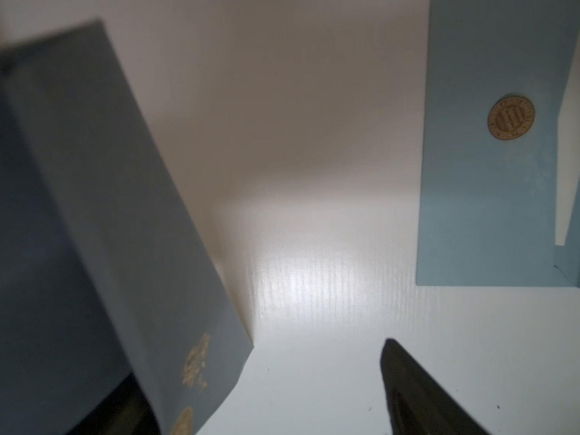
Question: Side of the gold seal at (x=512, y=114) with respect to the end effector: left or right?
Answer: right

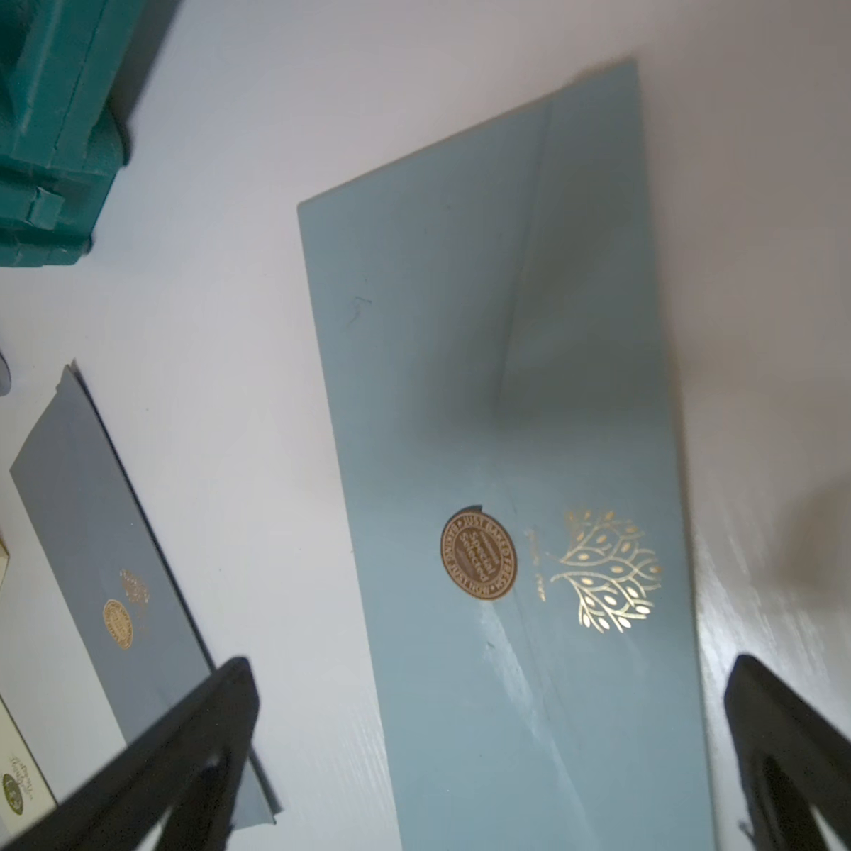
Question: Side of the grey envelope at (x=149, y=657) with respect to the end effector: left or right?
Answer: left

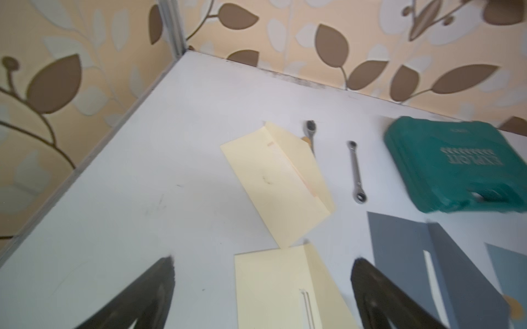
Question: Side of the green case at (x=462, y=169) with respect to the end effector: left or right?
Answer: right

